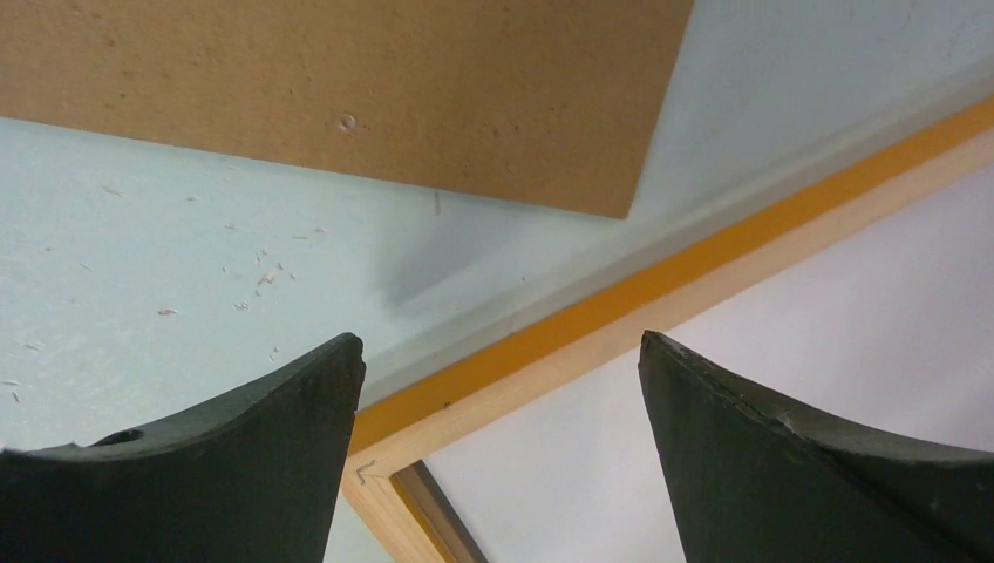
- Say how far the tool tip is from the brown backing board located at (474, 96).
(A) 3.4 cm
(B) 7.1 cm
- (B)
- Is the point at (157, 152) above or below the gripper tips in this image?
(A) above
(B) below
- (A)
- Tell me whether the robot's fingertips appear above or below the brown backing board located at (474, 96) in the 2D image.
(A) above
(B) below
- (B)
